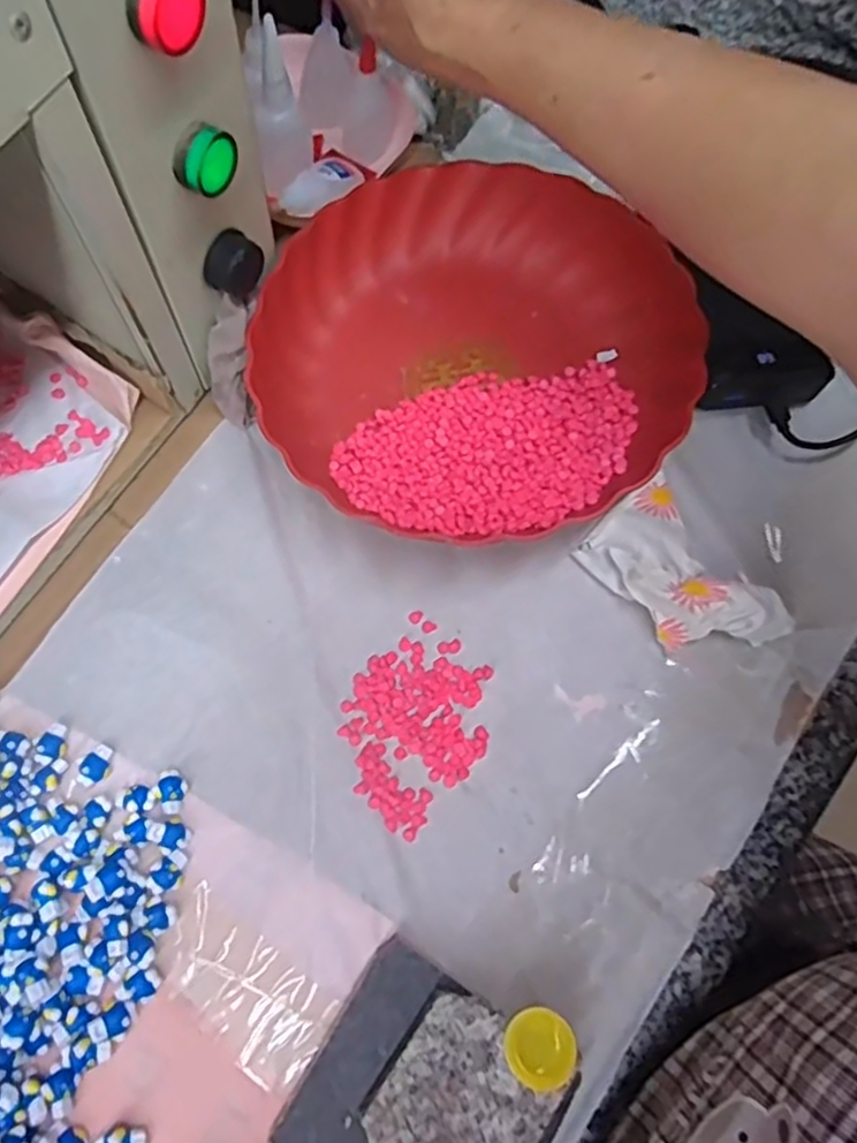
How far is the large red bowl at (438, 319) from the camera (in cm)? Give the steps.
Edges: (246, 340), (707, 340)
Real size ≈ 27.2 cm
Size in the image = 707 − 246 = 461 px
Focal length ≈ 740 px
Depth = focal length × real size / size in the image = 740 × 27.2 / 461 = 43.7 cm
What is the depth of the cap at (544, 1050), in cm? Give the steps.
Edges: (540, 1006), (540, 1094)
Real size ≈ 3.7 cm
Size in the image = 1094 − 1006 = 88 px
Depth = focal length × real size / size in the image = 740 × 3.7 / 88 = 31.1 cm
